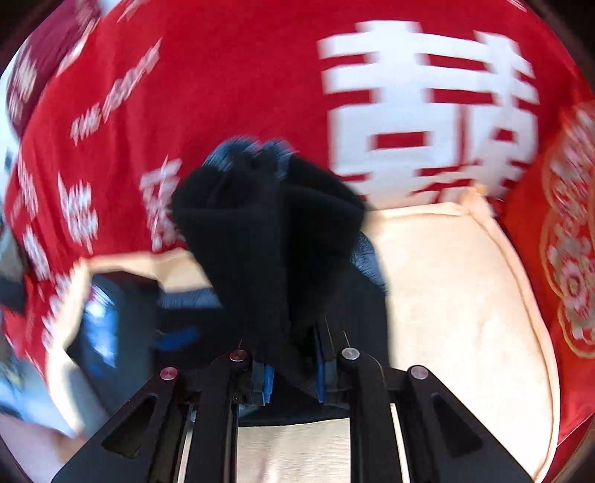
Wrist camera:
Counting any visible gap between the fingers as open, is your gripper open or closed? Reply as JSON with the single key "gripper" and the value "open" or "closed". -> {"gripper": "open"}
Please determine how far apart the cream cushion at pixel (453,297) and the point at pixel (231,74) are. [metres] A rough figure will do. Answer in a sentence. -> The actual distance between the cream cushion at pixel (453,297) and the point at pixel (231,74) is close to 0.37 m.
The point at pixel (231,74) is how far from the camera? [metres] A rough figure will do. Answer in a sentence. -> The distance between the lens and the point at pixel (231,74) is 0.20 m.
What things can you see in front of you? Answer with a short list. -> Dark cloth item, cream cushion, red fabric with white characters, red embroidered fabric, glossy black object
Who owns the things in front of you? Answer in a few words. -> Can't tell from the photo
Quick one: depth of the cream cushion at pixel (453,297)? [metres] A rough figure will do. Answer in a sentence. -> The picture puts the cream cushion at pixel (453,297) at a depth of 0.22 m.
From the camera's point of view, is pixel (286,440) or pixel (465,243) farther away? Answer in a sentence. -> Ranking pixel (465,243) and pixel (286,440) by depth, the farther comes out as pixel (465,243).
